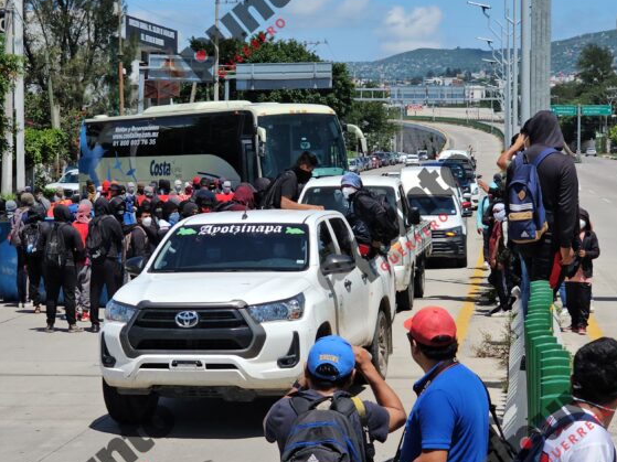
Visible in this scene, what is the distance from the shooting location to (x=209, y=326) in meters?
9.23

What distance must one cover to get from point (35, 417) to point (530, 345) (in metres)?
5.53

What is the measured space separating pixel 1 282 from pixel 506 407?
12.1 meters

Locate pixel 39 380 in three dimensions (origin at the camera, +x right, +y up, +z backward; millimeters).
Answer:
(-2910, -1622, -12089)

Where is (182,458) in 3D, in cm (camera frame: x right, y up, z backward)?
(-99, -179, -881)

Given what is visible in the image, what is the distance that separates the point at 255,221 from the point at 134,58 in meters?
57.3

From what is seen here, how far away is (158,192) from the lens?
25.5 meters

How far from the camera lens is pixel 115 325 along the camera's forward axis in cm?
949

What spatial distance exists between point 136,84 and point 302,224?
58873mm

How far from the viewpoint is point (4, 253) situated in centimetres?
1872

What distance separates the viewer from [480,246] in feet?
101

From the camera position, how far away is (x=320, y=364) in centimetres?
475

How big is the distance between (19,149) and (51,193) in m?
17.1

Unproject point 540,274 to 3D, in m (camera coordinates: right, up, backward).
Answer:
(1.82, -0.34, -8.87)

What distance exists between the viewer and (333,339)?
16.1 ft

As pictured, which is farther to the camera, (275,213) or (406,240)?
(406,240)

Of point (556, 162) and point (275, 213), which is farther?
point (275, 213)

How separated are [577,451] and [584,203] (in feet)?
153

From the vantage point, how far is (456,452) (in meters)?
4.70

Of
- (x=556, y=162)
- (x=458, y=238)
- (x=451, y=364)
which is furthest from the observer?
(x=458, y=238)

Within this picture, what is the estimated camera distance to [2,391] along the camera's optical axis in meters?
11.5

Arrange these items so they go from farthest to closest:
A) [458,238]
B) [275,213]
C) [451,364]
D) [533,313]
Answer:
[458,238], [275,213], [533,313], [451,364]

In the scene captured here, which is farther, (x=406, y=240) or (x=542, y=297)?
(x=406, y=240)
